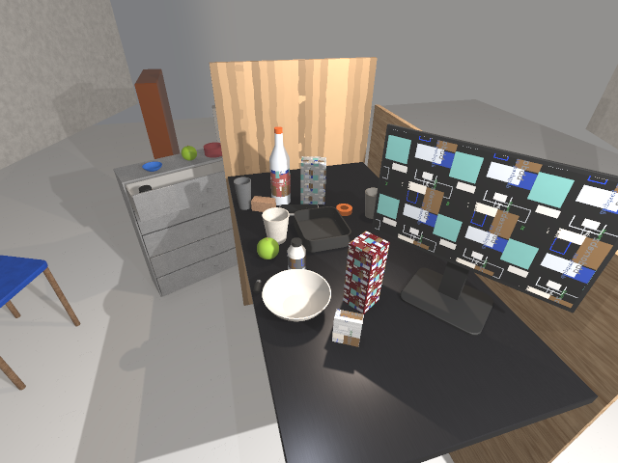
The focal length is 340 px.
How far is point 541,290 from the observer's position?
2.510ft

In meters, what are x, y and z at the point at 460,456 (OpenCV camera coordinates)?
(0.598, 0.892, 1.333)

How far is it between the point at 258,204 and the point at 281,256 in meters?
0.29

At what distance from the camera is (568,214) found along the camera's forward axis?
0.66 metres

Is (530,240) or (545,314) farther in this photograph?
(545,314)

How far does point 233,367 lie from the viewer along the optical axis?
1718 mm

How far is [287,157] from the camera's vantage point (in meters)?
1.25

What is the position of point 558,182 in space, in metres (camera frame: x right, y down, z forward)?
(0.481, -0.094, 0.649)

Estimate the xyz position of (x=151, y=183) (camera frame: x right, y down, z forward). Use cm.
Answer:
(-83.0, -25.1, 177.0)

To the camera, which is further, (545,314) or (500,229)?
(545,314)

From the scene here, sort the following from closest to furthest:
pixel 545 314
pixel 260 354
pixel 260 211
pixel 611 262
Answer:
pixel 611 262
pixel 545 314
pixel 260 211
pixel 260 354

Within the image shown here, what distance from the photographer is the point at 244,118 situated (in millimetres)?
1424

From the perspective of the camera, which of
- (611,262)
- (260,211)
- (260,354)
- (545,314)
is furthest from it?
(260,354)

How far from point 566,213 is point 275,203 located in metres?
0.92

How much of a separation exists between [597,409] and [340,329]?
0.61m

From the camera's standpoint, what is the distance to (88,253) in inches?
95.97

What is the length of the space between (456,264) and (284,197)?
0.70 m

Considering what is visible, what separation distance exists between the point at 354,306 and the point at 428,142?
45.4cm

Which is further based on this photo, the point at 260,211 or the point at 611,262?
the point at 260,211

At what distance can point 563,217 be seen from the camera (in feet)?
2.20

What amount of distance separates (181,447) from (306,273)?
41.43 inches

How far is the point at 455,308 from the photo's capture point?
908 millimetres

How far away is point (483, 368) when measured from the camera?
30.42 inches
